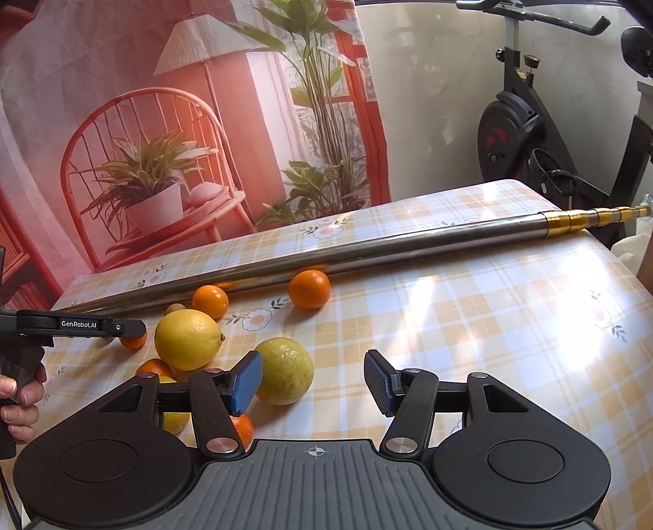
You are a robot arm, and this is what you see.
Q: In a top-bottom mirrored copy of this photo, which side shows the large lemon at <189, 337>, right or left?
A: left
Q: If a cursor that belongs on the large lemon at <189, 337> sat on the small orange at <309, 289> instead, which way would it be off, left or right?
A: right
